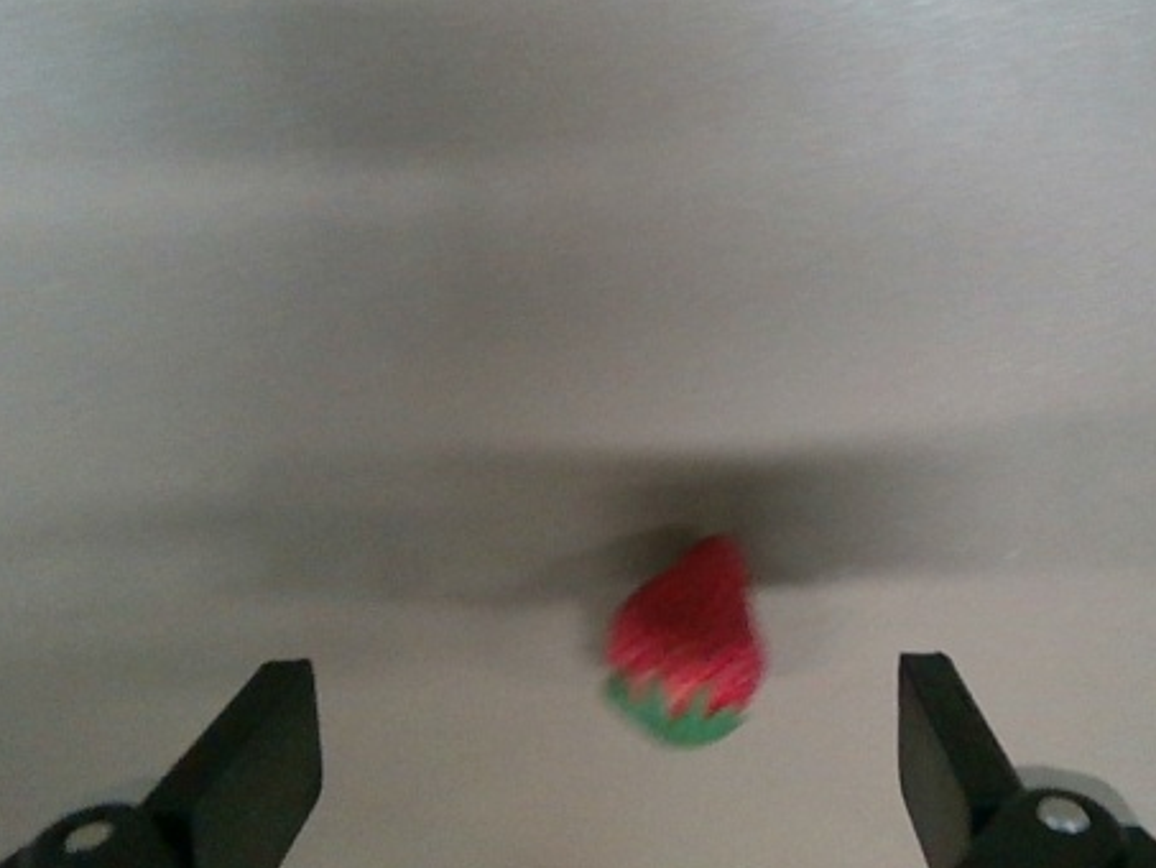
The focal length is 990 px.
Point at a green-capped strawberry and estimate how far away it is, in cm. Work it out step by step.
Position in the image: (690, 642)
Edges: (663, 574), (701, 743)
Size in the image = sqrt((701 - 663)**2 + (743 - 574)**2) = 173 px
Physical size ~ 3.2 cm
Depth = focal length * physical size / size in the image = 990 * 3.2 / 173 = 18.3 cm
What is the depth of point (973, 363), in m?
0.189
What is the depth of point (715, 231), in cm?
18.0
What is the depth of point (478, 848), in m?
0.227
